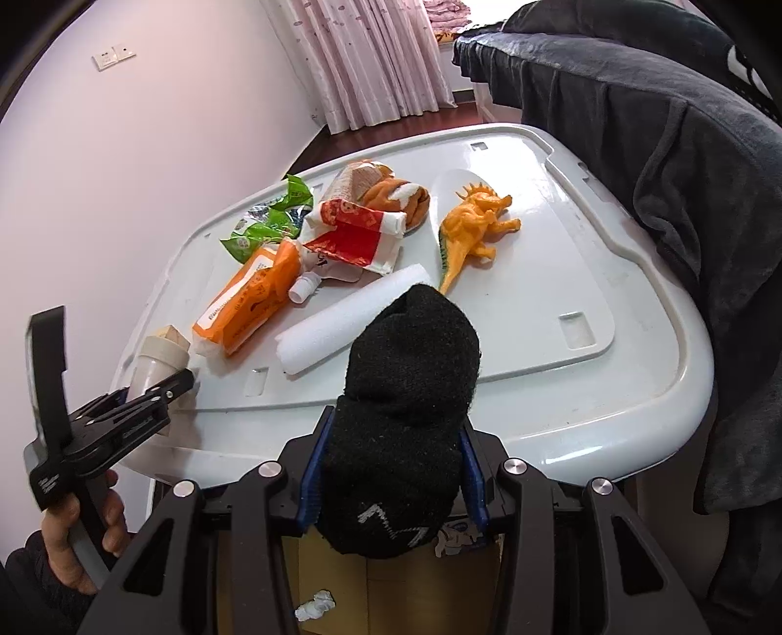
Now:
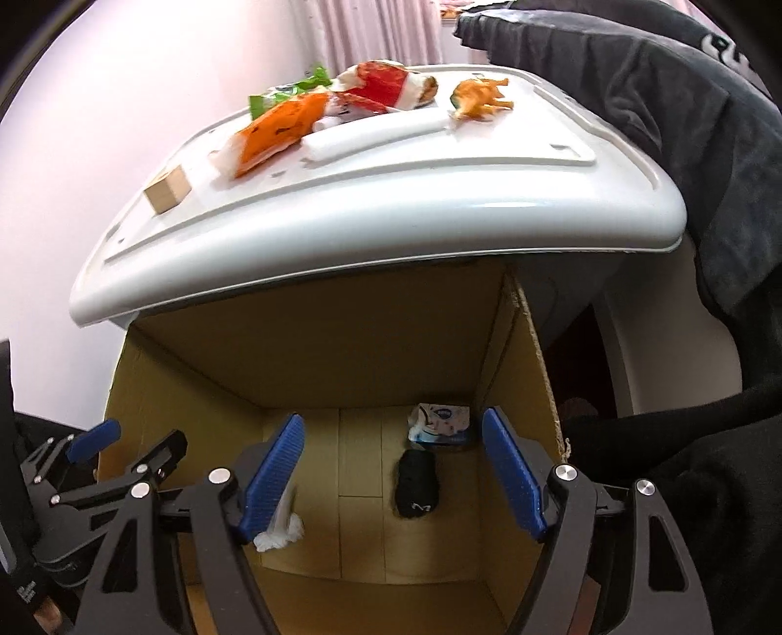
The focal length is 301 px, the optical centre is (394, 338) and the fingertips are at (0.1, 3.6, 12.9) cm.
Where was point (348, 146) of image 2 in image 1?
[317, 353]
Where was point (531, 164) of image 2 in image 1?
[528, 376]
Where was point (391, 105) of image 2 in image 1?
[369, 259]
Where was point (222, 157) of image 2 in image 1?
[204, 344]
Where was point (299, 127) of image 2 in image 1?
[275, 296]
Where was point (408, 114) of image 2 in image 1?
[386, 280]
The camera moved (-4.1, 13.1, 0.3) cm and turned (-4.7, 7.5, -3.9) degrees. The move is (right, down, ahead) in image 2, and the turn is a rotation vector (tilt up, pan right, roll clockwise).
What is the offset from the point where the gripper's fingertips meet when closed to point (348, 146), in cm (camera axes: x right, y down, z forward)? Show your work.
Same point in image 1: (317, 353)
Lens distortion: too large to triangulate
Depth: about 18.5 cm
Right of the camera: about -3.3 cm
Down from the camera: about -14.0 cm
Offset = (right, down, depth) - fingertips = (-3.3, -14.0, 18.5) - (0.1, 3.6, 12.9) = (-3.4, -17.6, 5.6) cm
Between the fingers? no
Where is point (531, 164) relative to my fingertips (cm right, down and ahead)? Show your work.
Same point in image 1: (528, 376)
Lens distortion: too large to triangulate
Depth: about 16.5 cm
Right of the camera: about 9.3 cm
Down from the camera: about -11.9 cm
Offset = (right, down, depth) - fingertips = (9.3, -11.9, 16.5) - (0.1, 3.6, 12.9) = (9.2, -15.5, 3.6) cm
Between the fingers? no
